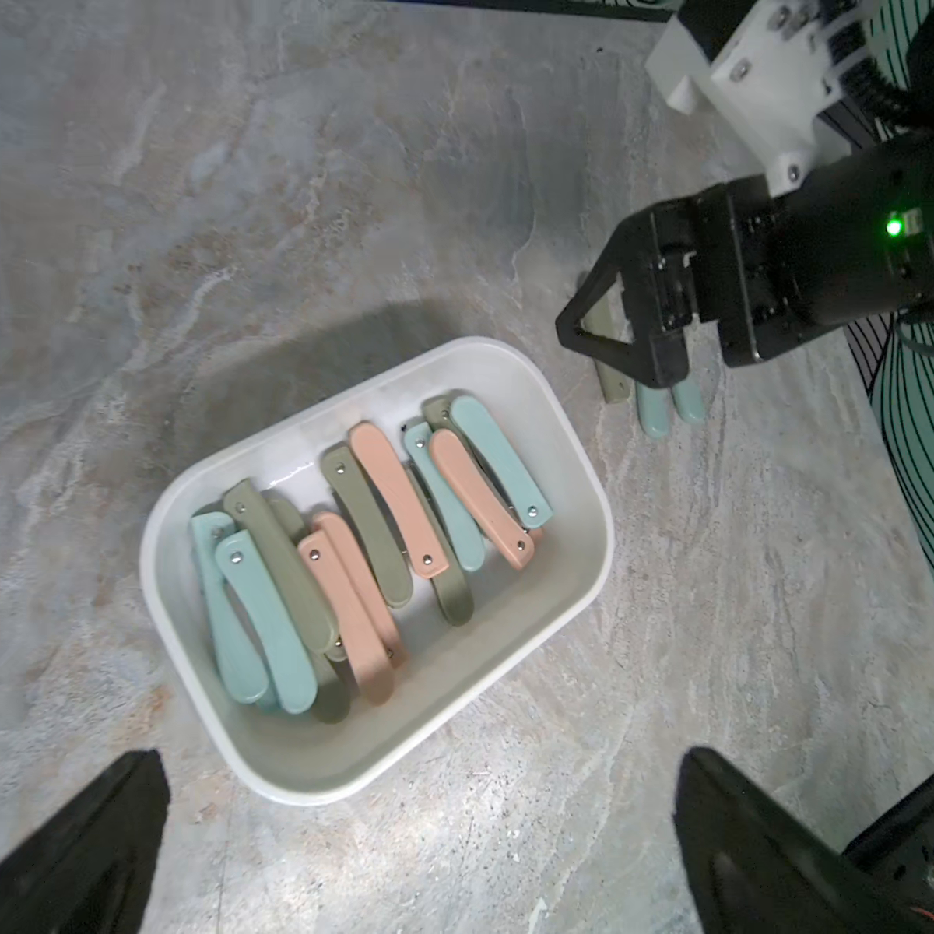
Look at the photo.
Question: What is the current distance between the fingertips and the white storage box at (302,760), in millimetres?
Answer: It's 196 mm.

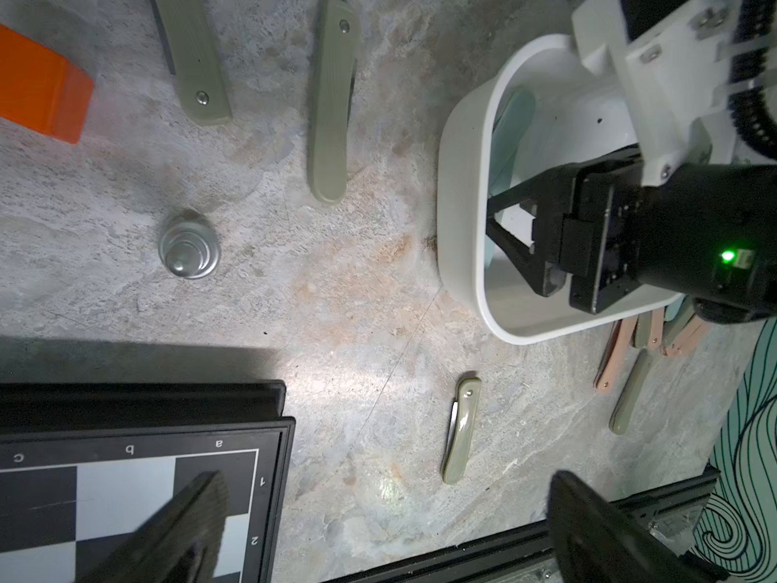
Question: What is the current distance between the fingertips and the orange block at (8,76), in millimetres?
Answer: It's 189 mm.

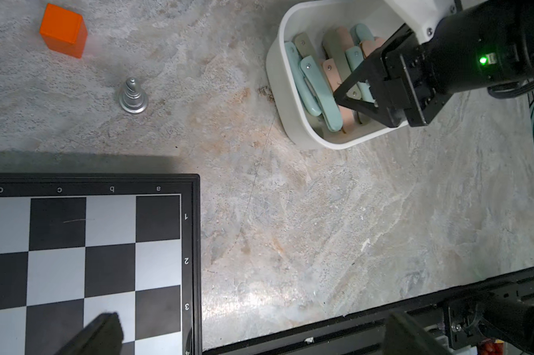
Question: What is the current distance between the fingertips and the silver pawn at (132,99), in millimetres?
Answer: It's 239 mm.

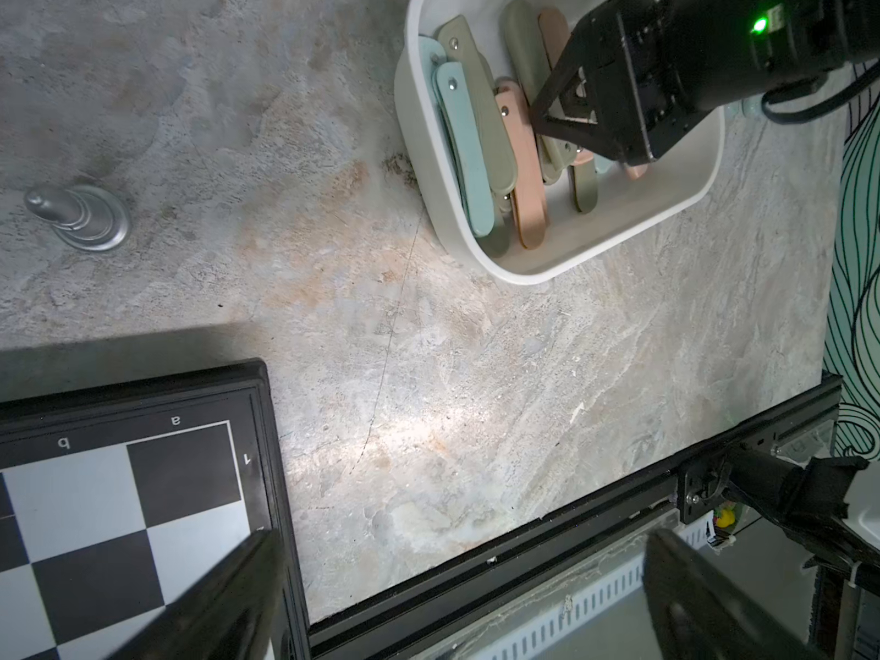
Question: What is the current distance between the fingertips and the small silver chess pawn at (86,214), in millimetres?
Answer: It's 194 mm.

